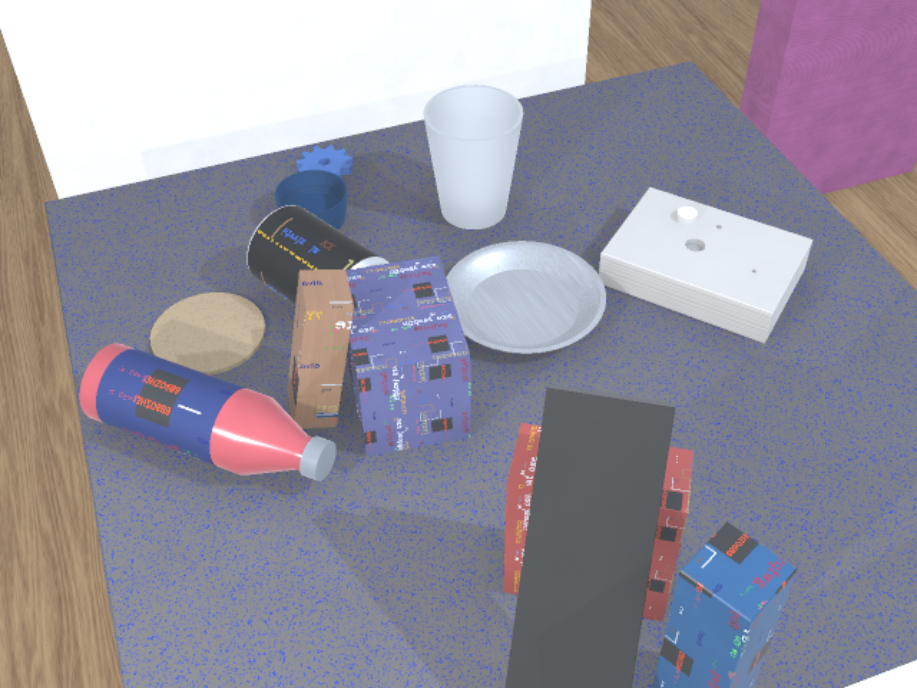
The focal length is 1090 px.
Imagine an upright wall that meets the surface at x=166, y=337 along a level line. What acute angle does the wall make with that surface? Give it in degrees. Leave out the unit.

90

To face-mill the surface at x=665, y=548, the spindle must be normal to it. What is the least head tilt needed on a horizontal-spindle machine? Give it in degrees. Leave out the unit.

0

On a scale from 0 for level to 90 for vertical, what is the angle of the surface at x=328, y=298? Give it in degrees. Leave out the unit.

11

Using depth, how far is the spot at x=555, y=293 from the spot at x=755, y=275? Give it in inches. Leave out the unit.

7

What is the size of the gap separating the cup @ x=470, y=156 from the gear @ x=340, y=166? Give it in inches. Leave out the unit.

4

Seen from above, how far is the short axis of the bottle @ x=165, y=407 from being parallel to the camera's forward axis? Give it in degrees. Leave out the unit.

25

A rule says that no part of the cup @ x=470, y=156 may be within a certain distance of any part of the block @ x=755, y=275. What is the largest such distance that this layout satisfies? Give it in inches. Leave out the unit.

4

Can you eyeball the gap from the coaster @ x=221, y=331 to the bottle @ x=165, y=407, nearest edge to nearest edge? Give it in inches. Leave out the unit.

1

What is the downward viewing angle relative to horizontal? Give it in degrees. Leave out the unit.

45

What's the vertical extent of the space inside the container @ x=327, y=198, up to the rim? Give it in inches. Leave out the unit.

1

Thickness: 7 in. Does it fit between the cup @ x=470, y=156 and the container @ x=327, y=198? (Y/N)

N

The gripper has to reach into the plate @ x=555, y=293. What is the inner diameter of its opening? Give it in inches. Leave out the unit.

5

